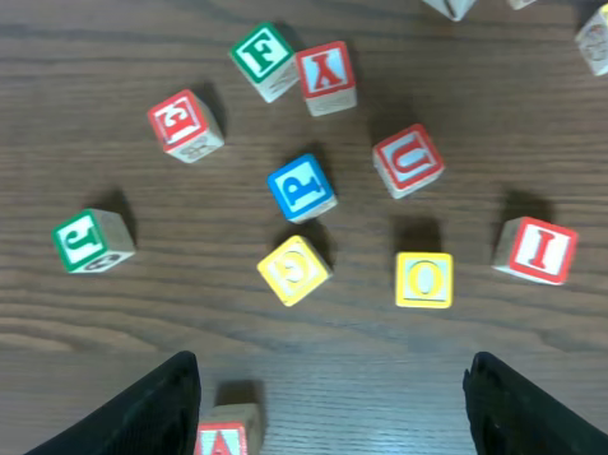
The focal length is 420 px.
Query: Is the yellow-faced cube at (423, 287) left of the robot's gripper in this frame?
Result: no
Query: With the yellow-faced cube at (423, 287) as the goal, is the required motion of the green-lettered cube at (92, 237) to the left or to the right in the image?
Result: right
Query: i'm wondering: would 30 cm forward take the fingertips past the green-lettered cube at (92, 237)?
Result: yes
